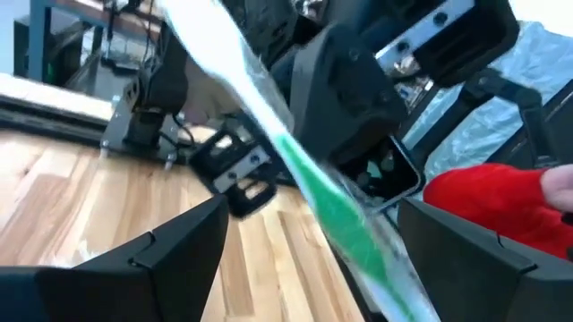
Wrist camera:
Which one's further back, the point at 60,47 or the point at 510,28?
The point at 60,47
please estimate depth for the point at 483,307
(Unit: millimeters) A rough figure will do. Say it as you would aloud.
Sixty-seven millimetres
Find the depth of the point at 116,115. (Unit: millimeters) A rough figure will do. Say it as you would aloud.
Five hundred fifty-nine millimetres
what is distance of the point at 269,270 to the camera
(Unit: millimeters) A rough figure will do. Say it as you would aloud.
Four hundred fifty-two millimetres
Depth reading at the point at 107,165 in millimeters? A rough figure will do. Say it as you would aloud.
Four hundred eighty-three millimetres
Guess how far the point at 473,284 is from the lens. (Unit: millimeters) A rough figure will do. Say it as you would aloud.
Seventy millimetres
